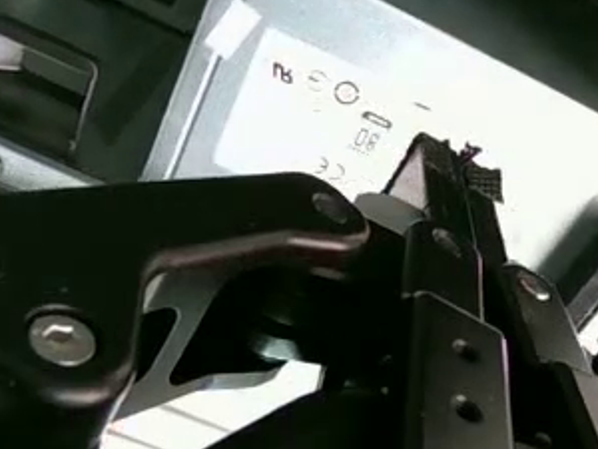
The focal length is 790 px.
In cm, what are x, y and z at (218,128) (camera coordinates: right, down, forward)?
(-2.1, -2.6, 21.7)

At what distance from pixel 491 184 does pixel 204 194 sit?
0.230 ft

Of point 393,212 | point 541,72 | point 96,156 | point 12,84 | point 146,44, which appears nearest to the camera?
point 393,212

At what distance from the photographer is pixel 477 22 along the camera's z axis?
8.36 inches

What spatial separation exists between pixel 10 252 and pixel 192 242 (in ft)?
0.07

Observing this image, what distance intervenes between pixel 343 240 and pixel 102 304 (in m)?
0.04

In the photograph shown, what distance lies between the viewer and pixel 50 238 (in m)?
0.09

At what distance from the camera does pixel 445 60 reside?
0.20 m

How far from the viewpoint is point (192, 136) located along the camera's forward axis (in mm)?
219

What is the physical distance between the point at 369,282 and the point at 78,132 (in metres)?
0.14

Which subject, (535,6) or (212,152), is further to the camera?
(535,6)

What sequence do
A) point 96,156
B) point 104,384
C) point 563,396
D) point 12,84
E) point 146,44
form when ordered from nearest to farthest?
1. point 104,384
2. point 563,396
3. point 12,84
4. point 96,156
5. point 146,44

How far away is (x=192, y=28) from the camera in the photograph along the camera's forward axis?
361mm

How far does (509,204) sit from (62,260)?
0.15 meters

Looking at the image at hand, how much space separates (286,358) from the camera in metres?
0.11

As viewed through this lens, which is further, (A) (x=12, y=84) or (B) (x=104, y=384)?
(A) (x=12, y=84)

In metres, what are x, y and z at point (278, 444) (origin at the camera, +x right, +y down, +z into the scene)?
(-0.002, 0.022, 0.079)

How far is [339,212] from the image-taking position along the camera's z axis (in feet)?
0.39

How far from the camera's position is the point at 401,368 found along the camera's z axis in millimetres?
88

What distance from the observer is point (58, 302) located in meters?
0.08

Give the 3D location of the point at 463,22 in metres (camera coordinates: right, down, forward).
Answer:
(0.044, -0.053, 0.207)

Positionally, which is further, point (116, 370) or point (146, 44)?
point (146, 44)

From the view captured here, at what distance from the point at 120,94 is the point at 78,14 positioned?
0.06m
